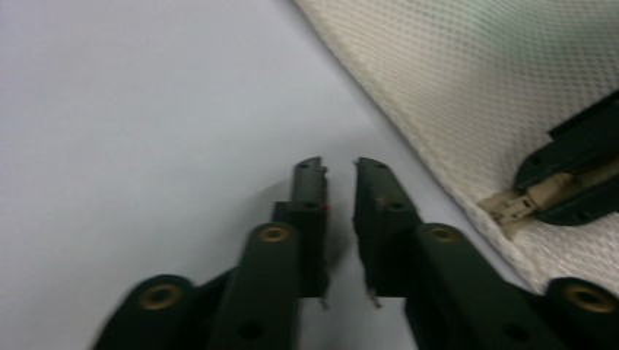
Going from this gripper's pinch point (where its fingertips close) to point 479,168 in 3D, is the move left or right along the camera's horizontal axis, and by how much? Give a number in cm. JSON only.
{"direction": "right", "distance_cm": 5.9}

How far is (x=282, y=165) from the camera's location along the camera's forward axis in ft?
0.423

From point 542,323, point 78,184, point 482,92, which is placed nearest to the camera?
point 542,323

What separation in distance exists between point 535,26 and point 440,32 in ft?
0.170

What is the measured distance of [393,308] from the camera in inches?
4.18

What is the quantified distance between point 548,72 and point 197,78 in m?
0.166

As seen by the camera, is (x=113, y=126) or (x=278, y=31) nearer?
(x=113, y=126)

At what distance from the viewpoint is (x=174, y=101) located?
5.54 inches

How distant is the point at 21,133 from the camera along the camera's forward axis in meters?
0.130

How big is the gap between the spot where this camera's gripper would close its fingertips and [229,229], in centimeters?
4.1

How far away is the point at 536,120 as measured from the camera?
0.138 metres

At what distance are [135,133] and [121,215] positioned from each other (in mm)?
36

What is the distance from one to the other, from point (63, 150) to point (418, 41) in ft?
0.542

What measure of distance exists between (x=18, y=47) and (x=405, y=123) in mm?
184

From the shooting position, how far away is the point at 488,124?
0.137m

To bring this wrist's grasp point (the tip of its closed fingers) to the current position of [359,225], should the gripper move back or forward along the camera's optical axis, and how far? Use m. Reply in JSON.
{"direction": "back", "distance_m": 0.024}

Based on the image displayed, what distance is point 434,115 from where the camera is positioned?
0.451 feet

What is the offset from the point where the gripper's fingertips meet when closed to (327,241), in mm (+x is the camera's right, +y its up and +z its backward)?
(-3, -17, -2)

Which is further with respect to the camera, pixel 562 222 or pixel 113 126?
pixel 113 126

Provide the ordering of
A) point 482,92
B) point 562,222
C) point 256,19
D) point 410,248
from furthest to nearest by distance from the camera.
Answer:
point 256,19
point 482,92
point 562,222
point 410,248

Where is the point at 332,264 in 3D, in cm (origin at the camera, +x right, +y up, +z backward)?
(0.8, -3.2, -11.2)

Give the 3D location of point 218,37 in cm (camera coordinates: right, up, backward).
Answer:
(-4.6, 7.0, -15.9)

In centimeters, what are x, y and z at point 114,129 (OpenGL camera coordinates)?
(-8.2, 2.0, -13.3)

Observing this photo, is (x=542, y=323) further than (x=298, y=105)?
No

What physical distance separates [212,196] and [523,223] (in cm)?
11.5

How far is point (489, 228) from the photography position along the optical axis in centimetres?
11.2

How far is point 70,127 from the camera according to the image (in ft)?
0.434
